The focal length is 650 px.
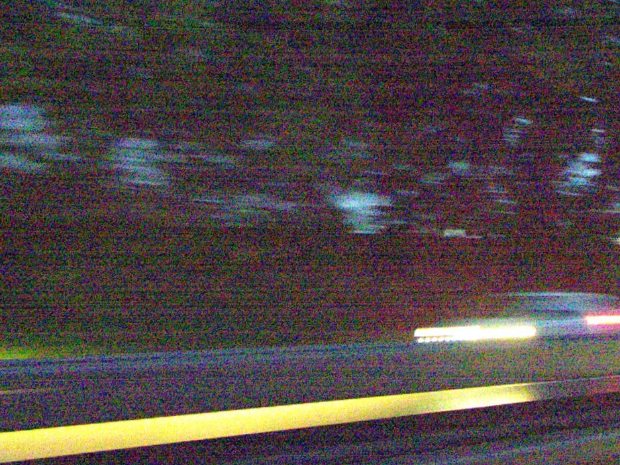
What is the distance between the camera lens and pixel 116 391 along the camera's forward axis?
9.88 metres

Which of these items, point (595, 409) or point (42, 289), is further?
point (42, 289)

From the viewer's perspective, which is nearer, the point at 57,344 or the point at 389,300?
the point at 57,344

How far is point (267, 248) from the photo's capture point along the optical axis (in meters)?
18.4

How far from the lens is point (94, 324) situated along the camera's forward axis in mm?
15324

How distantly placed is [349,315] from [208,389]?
29.3ft

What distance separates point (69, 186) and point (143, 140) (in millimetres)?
2112

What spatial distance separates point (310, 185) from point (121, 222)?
512 cm

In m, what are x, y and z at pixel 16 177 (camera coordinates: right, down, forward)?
(-6.75, -1.18, 15.52)

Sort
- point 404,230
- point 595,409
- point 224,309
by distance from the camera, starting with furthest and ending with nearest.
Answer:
point 404,230 → point 224,309 → point 595,409

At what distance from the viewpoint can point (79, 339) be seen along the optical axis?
14.8 meters

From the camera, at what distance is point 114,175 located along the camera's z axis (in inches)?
632

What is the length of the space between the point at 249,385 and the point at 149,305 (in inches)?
270

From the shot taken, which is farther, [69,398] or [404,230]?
[404,230]

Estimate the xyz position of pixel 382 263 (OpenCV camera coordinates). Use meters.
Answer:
(2.31, 0.97, 20.55)

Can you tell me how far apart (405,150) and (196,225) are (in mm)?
6356

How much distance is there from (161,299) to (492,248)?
1148cm

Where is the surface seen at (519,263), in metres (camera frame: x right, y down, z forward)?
(8.30, 1.17, 25.32)

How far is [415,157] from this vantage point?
21200 mm

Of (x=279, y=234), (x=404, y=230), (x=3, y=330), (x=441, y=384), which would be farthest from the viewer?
(x=404, y=230)

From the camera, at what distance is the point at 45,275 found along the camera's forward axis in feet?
52.3

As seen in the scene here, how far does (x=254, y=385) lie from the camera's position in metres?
10.4

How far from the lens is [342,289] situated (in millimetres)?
19182
